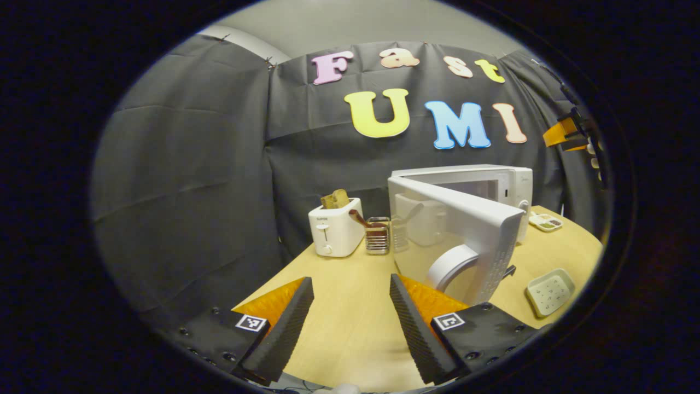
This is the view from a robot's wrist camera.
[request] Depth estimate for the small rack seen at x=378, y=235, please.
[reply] 53.3 centimetres.
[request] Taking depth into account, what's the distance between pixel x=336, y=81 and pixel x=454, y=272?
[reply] 117.3 centimetres.
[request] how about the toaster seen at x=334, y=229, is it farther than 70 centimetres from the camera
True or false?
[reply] False.
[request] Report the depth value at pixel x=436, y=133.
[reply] 77.9 centimetres.
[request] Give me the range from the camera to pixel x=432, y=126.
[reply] 77.8 centimetres.
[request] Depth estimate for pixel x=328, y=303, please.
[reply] 32.2 centimetres.
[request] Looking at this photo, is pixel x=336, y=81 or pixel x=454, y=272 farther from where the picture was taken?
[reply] Pixel x=336, y=81.
